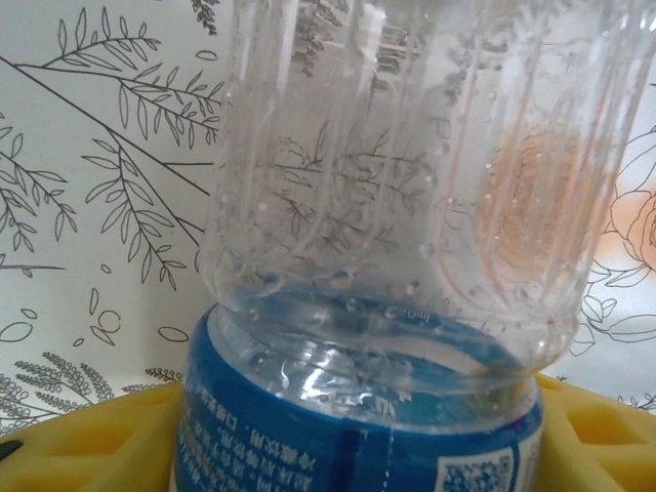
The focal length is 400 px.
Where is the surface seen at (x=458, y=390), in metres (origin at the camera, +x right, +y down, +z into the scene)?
(0.021, 0.024, 0.066)

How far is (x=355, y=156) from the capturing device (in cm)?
10.4

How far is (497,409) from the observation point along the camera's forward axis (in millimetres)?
66

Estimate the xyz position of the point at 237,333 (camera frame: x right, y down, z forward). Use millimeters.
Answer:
(-17, 15, 70)

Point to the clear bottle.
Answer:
(410, 205)

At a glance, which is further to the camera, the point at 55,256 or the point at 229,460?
the point at 55,256

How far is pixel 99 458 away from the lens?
2.50 inches

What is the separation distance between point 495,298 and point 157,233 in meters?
0.093

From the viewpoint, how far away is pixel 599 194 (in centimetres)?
11.1

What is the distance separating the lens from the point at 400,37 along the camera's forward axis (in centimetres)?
10.1

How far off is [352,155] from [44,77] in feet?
0.251

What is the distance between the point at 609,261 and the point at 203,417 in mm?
115

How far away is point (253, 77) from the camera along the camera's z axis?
0.099 m

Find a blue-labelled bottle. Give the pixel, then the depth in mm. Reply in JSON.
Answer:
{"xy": [358, 441], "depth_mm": 56}

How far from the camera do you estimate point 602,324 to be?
4.58 inches

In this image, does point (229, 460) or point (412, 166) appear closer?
point (229, 460)

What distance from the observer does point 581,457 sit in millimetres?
63

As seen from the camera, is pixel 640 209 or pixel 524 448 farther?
pixel 640 209

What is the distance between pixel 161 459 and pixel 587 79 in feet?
0.457
